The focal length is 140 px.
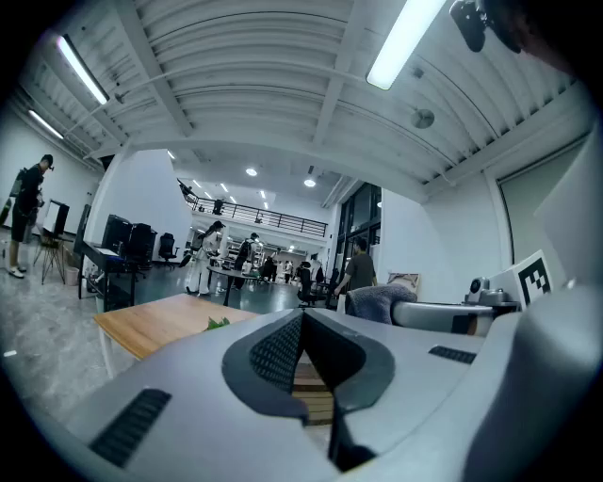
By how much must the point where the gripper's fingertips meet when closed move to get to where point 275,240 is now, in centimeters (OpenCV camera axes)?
(-121.8, -3.4, 645.2)

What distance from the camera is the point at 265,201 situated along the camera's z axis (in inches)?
275.20

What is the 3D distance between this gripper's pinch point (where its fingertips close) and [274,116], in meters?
2.003

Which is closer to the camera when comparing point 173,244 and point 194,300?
point 194,300

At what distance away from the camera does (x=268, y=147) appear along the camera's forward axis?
1.585 metres

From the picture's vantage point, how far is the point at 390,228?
2.792 m

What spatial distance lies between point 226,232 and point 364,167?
6.110 meters

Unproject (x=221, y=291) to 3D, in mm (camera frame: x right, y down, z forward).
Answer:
(-2008, 1297, 3211)

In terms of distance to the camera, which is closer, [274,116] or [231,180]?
[274,116]

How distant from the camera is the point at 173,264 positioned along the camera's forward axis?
409.6cm

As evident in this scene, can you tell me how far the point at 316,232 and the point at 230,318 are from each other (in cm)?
566.0

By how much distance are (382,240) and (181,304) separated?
3.570 m

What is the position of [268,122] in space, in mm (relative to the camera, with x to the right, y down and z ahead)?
(-407, -1470, 1462)

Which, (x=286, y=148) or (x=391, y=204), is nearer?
(x=286, y=148)

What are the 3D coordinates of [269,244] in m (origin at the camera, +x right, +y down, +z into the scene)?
(-1.494, 0.198, 6.626)

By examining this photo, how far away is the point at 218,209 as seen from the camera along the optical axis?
644.6 cm

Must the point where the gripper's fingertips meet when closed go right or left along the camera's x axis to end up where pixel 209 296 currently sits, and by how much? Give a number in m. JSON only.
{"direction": "left", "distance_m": 1.979}

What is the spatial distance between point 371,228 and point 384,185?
2407 mm

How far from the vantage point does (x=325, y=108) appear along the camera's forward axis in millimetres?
1058

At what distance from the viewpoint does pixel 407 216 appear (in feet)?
7.645

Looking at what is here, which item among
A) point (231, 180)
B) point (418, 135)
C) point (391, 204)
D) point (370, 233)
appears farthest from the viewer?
point (231, 180)

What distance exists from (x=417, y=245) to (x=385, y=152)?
155.6 cm

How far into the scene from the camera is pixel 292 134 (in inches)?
62.41

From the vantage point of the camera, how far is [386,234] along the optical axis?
113.30 inches

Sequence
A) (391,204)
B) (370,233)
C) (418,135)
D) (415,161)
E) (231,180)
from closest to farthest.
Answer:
(418,135), (415,161), (391,204), (370,233), (231,180)

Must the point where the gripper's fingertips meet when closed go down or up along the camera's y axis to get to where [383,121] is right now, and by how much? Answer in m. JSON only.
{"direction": "up", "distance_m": 1.328}

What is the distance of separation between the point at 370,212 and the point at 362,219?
0.675m
